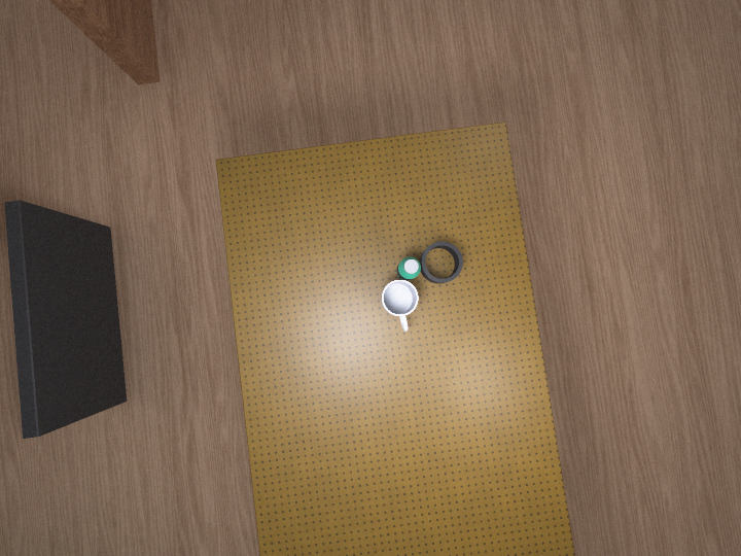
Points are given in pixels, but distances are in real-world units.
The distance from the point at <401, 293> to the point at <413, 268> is 4.6 in.
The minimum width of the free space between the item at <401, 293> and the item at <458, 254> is 1.7 in.
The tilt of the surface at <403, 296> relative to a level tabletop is 1°.
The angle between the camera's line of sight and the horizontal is 86°.
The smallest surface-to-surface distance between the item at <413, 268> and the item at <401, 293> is 0.3 in.
